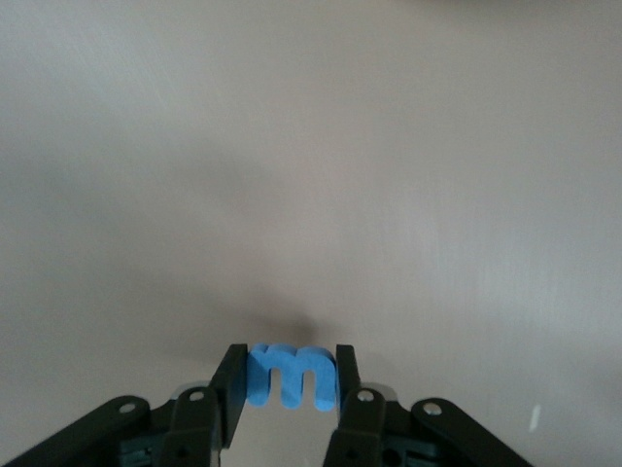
Q: More than 300 mm between the camera and point (522, 411)? Return a boolean.
A: false
Q: How far into the scene is point (231, 28), counting from the camera (millimeters)?
A: Its depth is about 170 mm.
Q: depth from camera for point (266, 147)
(Unit: millimeters)
A: The depth is 173 mm.
Q: Say the depth of point (186, 248). (Unit: millimeters)
A: Roughly 175 mm.
Q: distance from camera to point (242, 327) (millimeters)?
A: Maybe 178 mm.
Q: how far between point (266, 147) and point (186, 248)
(Unit: millimeters)
A: ~60 mm
Q: If I drew a straight line from point (522, 411) to point (244, 74), how long would it be (millimeters)?
A: My estimate is 212 mm.
Q: Quick one: depth of point (244, 74) (millimeters)?
A: About 171 mm.
